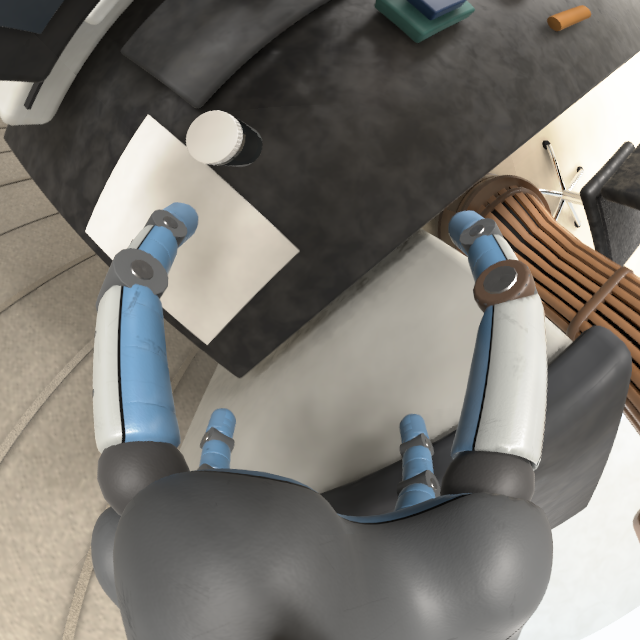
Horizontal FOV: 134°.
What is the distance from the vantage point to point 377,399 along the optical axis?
31.5cm

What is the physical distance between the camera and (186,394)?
3.653 ft

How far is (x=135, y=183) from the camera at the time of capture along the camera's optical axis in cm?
37.1

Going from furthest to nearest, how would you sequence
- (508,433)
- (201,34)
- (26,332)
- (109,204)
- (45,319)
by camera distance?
(45,319) > (26,332) > (109,204) > (201,34) > (508,433)

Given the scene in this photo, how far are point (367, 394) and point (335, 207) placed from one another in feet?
0.932

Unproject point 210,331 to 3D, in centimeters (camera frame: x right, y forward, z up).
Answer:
(-22.1, 52.2, -2.3)

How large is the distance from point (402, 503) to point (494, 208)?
3.851 ft

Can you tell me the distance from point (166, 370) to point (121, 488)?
0.112 feet

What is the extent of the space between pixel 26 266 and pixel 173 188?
3.552ft

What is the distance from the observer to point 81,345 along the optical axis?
799mm

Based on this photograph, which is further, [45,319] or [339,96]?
[45,319]

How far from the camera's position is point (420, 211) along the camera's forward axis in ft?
1.327

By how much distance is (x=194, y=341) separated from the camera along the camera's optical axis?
0.539 m

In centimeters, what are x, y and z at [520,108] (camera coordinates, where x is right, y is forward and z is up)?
(35.8, 28.8, 37.8)

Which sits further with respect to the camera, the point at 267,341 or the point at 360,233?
the point at 267,341

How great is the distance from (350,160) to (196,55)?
1.032ft

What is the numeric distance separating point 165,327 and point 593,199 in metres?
2.043

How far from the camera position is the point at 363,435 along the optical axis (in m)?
0.290

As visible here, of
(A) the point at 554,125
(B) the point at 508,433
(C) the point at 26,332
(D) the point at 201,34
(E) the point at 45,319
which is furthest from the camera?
(A) the point at 554,125

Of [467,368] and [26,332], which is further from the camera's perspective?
[26,332]

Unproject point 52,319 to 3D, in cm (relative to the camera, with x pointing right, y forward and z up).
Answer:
(-107.7, 72.5, 0.2)

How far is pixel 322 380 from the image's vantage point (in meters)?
0.439

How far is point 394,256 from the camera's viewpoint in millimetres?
559
